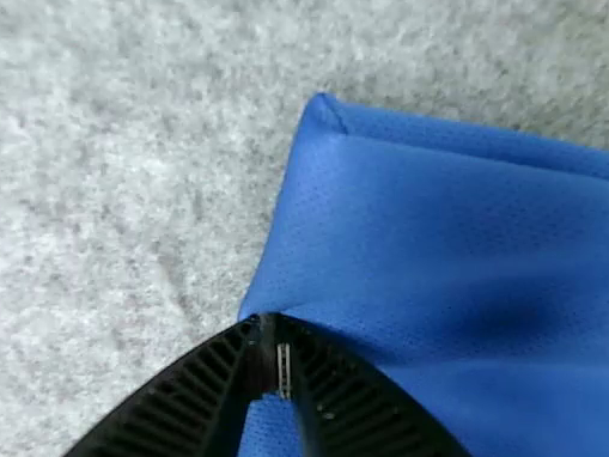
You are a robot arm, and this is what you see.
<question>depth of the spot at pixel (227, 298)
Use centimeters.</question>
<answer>about 12.2 centimeters</answer>
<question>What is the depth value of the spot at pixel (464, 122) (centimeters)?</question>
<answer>about 10.2 centimeters</answer>
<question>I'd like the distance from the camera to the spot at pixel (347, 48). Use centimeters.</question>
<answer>about 10.0 centimeters</answer>
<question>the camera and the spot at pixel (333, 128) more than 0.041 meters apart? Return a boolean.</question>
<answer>true</answer>
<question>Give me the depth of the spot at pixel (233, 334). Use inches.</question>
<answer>about 4.5 inches</answer>
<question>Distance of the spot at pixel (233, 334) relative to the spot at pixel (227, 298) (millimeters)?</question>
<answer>about 10 millimeters</answer>
